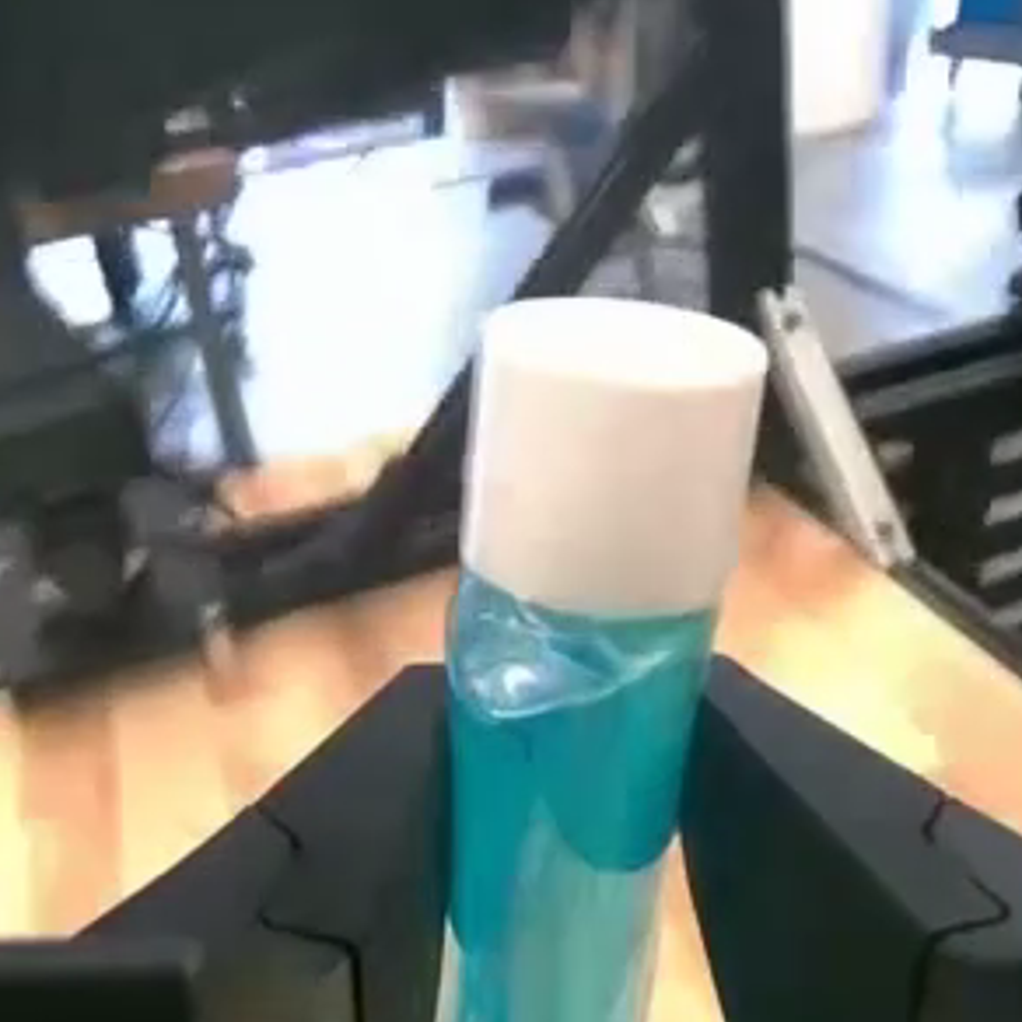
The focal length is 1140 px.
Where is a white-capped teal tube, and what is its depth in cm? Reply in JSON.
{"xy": [617, 386], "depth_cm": 8.3}
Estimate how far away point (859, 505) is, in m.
0.55
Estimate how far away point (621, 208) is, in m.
0.54
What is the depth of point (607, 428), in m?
0.08
